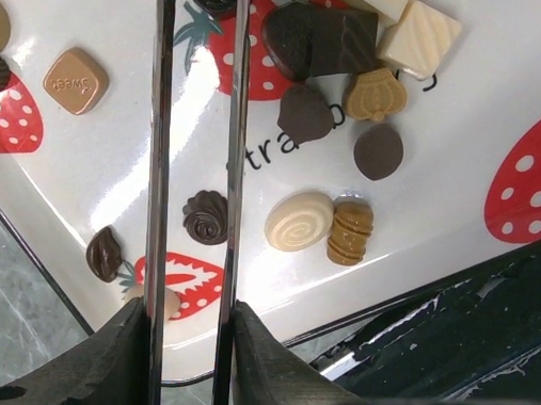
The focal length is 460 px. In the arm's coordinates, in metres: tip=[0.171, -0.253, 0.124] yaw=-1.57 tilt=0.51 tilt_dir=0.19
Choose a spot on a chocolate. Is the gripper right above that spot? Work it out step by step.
Chocolate: at (207, 205)
Where the gripper would land: (220, 219)
Offset right in the image ≈ -0.007 m
Offset up in the image ≈ 0.006 m
Image right, in the arm's axes = (cos(yaw), sin(yaw)) = (cos(-1.57), sin(-1.57)) = (0.001, -1.000)
Image up, in the arm's axes = (-sin(yaw), cos(yaw)) = (1.000, 0.001)
Move = offset right * image right + offset up * image up = -0.007 * (0.001, -1.000) + 0.006 * (1.000, 0.001) = (0.006, 0.007) m
New position = tip + move = (0.171, -0.253) + (0.006, 0.007) = (0.177, -0.246) m
Distance to move = sqrt(0.006^2 + 0.007^2) = 0.009 m
Lined up (within 0.02 m)? 0.009 < 0.02, so yes
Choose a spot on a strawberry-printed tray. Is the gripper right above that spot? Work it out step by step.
Strawberry-printed tray: at (530, 127)
Where the gripper would land: (220, 219)
Offset right in the image ≈ 0.144 m
Offset up in the image ≈ 0.050 m
Image right, in the arm's axes = (cos(yaw), sin(yaw)) = (cos(-1.57), sin(-1.57)) = (0.001, -1.000)
Image up, in the arm's axes = (-sin(yaw), cos(yaw)) = (1.000, 0.001)
Move = offset right * image right + offset up * image up = 0.144 * (0.001, -1.000) + 0.050 * (1.000, 0.001) = (0.050, -0.144) m
New position = tip + move = (0.171, -0.253) + (0.050, -0.144) = (0.221, -0.397) m
Distance to move = sqrt(0.050^2 + (-0.144)^2) = 0.152 m
Lined up (within 0.02 m)? 0.152 >= 0.02, so no
